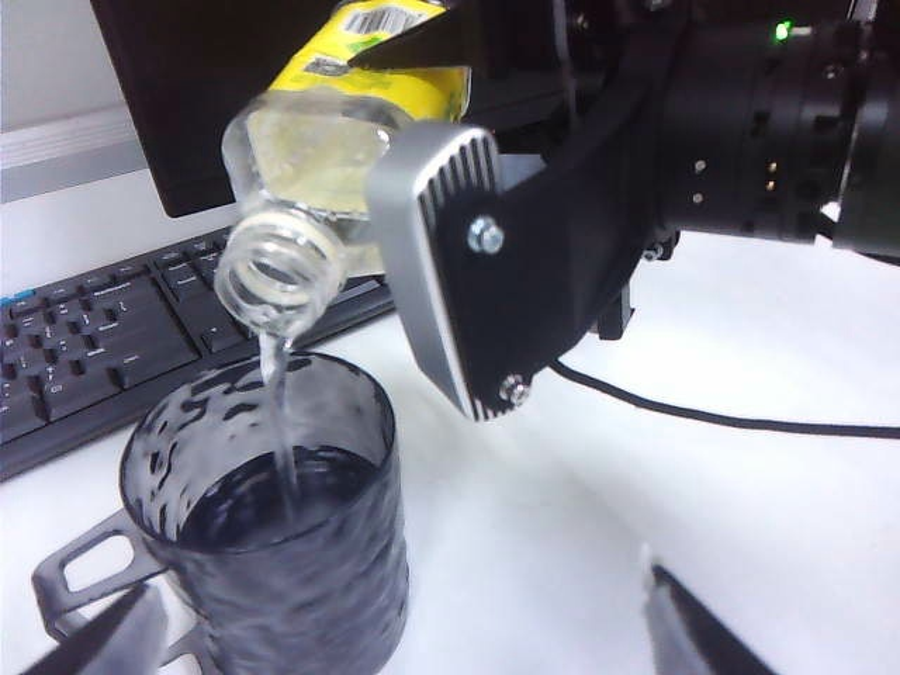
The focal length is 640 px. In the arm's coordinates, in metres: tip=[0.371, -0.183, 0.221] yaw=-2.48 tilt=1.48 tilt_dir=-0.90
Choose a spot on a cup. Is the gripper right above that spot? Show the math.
Cup: pixel (281, 563)
Spot straight below the gripper: below the image
Gap right in the image ~ -0.039 m
Gap up in the image ~ 0.044 m
Image right, in the arm's axes = (cos(yaw), sin(yaw)) = (cos(-2.48), sin(-2.48)) = (-0.789, -0.614)
Image up, in the arm's axes = (-sin(yaw), cos(yaw)) = (0.614, -0.789)
Move = gap right * image right + gap up * image up = -0.039 * (-0.789, -0.614) + 0.044 * (0.614, -0.789) = (0.058, -0.011) m
Target = tip + move = (0.371, -0.183) + (0.058, -0.011) = (0.429, -0.194) m
Distance to move = sqrt(0.058**2 + (-0.011)**2) = 0.059 m
Lined up (within 0.02 m)? 0.059 >= 0.02, so no
